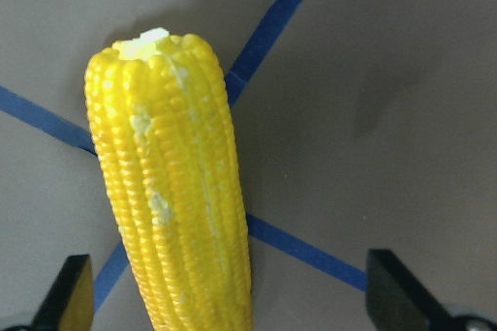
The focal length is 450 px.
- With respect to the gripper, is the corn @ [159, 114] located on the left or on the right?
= left
